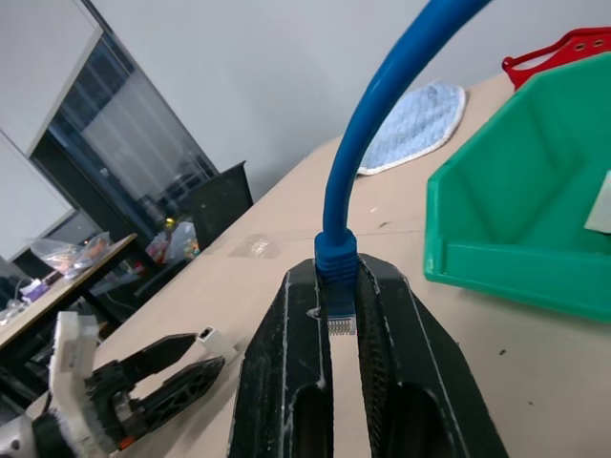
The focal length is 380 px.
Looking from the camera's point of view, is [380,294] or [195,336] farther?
[195,336]

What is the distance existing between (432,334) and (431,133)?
1.549 ft

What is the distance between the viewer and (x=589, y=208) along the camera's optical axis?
0.235 metres

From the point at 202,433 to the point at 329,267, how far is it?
0.838ft

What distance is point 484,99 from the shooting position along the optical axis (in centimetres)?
50.7

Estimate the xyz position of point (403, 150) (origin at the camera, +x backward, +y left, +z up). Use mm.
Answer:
(-509, -139, 106)

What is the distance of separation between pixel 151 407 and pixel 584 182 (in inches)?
13.99

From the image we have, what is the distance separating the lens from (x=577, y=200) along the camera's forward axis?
9.61 inches

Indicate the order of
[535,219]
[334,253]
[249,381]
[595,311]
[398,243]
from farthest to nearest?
[398,243], [535,219], [595,311], [334,253], [249,381]

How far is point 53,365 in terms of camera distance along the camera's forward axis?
26.1cm

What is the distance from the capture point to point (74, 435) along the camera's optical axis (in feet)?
0.855

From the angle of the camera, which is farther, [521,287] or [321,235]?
[521,287]

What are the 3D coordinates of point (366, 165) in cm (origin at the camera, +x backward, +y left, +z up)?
(-55.3, -9.6, 9.3)

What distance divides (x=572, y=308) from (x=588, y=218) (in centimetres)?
10.3

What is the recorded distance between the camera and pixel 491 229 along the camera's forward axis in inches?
9.06

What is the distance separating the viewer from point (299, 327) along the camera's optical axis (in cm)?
6.6

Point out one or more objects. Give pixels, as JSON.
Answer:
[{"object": "blue cable", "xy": [337, 205]}]

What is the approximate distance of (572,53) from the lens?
1.183 feet
